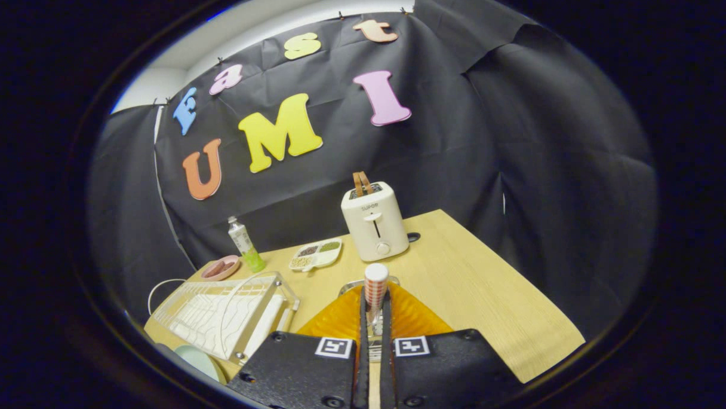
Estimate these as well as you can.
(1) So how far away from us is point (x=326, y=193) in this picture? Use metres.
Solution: 0.753 m
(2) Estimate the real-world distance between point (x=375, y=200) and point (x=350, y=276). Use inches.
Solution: 8.1 in
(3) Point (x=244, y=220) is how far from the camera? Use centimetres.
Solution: 76.2 cm
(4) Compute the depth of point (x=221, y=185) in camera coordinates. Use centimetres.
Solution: 72.9 cm
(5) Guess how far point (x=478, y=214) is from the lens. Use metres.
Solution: 0.780 m
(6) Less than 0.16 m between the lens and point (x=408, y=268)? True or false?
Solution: false
